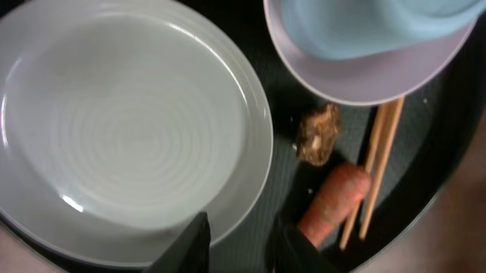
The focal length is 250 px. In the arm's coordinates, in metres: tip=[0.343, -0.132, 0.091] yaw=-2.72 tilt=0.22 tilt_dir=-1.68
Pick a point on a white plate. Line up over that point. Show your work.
White plate: pixel (137, 121)
Where the gripper would land: (228, 148)
Error right in the image ≈ -0.064 m
Error up in the image ≈ 0.022 m
Image right, in the arm's axes = (cos(yaw), sin(yaw)) = (cos(-2.72), sin(-2.72)) = (-0.912, -0.409)
Image up, in the arm's axes = (-sin(yaw), cos(yaw)) = (0.409, -0.912)
Move = error right · image right + error up · image up = -0.064 · (-0.912, -0.409) + 0.022 · (0.409, -0.912) = (0.067, 0.006) m
New position = tip + move = (0.343, -0.132) + (0.067, 0.006) = (0.410, -0.126) m
Length of the move = √(0.067² + 0.006²) = 0.067 m
Lined up before moving (within 0.02 m)? 0.067 ≥ 0.02, so no
